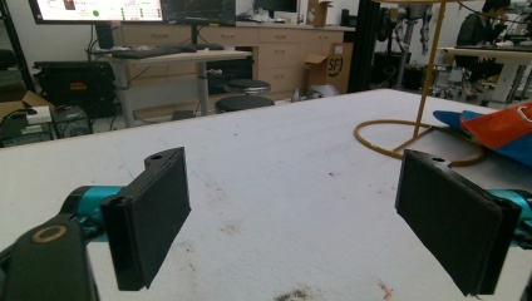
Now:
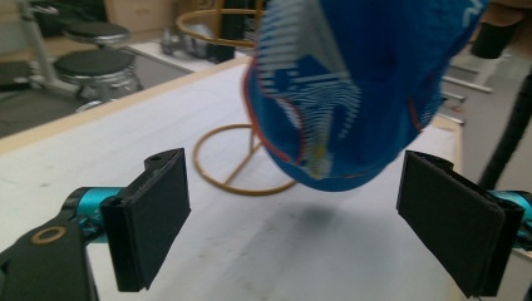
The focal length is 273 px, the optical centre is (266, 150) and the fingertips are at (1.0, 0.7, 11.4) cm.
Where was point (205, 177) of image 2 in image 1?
[371, 147]
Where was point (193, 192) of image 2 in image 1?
[361, 155]
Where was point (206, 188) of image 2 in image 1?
[373, 154]
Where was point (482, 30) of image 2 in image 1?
out of view
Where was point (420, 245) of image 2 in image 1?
out of view
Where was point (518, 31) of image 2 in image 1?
out of view
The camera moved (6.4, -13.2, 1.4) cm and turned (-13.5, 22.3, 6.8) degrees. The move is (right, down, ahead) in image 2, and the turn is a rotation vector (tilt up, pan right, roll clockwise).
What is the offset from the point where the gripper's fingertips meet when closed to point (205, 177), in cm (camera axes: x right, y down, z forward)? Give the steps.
Match in image 1: (371, 147)
Lens distortion: small
Corrected for the turn = (371, 147) rotated by (13.5, -22.3, -6.8) degrees = (256, 77)
Shift in y = 77 - 177 = -100 px
Pixels from centre = 77 - 150 = -73 px
Depth = (focal length * move down - pixels from centre * move ahead) / shift = (273 * (-13.2) - (-73) * 1.4) / (-100) = (-3603.6 - (-102.2)) / (-100) = -3501.4 / (-100) = 35.0 cm
Right of the camera = (x - centre x) * depth / focal length = (205 - 266) * 35.0 / 273 = -7.8 cm
Down from the camera = (y - centre y) * depth / focal length = (177 - 150) * 35.0 / 273 = 3.5 cm
From the fingertips = (right, down, depth) - fingertips = (-7.8, 3.5, 35.0) - (1.0, 0.7, 11.4) = (-8.8, 2.8, 23.6) cm
Would closing now pinch that exact spot? no
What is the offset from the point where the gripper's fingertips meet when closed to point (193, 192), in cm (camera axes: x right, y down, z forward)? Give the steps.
Match in image 1: (361, 155)
Lens distortion: small
Corrected for the turn = (361, 155) rotated by (13.5, -22.3, -6.8) degrees = (248, 86)
Shift in y = 86 - 192 = -106 px
Pixels from centre = 86 - 150 = -64 px
Depth = (focal length * move down - pixels from centre * move ahead) / shift = (273 * (-13.2) - (-64) * 1.4) / (-106) = (-3603.6 - (-89.6)) / (-106) = -3514 / (-106) = 33.2 cm
Right of the camera = (x - centre x) * depth / focal length = (193 - 266) * 33.2 / 273 = -8.9 cm
Down from the camera = (y - centre y) * depth / focal length = (192 - 150) * 33.2 / 273 = 5.1 cm
From the fingertips = (right, down, depth) - fingertips = (-8.9, 5.1, 33.2) - (1.0, 0.7, 11.4) = (-9.9, 4.4, 21.8) cm
Would closing now pinch that exact spot? no
